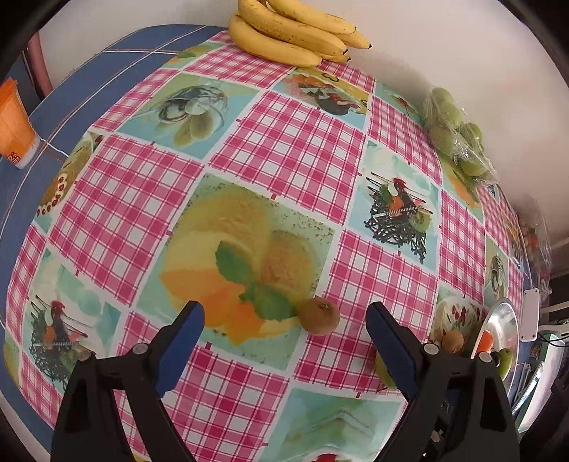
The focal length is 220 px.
[request] distance camera the brown kiwi seen at 319,316
(1) 26.8 centimeters
(2) 56.0 centimeters
(3) 12.8 centimeters
(4) 117.0 centimeters
[reply] 3
[request] How far from the camera would you say pixel 190,293 is?
(1) 22.3 centimeters
(2) 36.8 centimeters
(3) 60.8 centimeters
(4) 13.5 centimeters
[reply] 4
[request] Of pixel 229,205 and pixel 436,158, which has the smaller depth?
(1) pixel 436,158
(2) pixel 229,205
[reply] 2
[request] Which has the larger distance to the camera, pixel 224,369 or pixel 175,124?
(1) pixel 175,124
(2) pixel 224,369
[reply] 1
[request] Has pixel 264,291 got more than 20 centimeters of space between it and the camera?
(1) Yes
(2) No
[reply] 2
[request] the depth at pixel 316,183?
(1) 9.8 centimeters
(2) 18.0 centimeters
[reply] 2
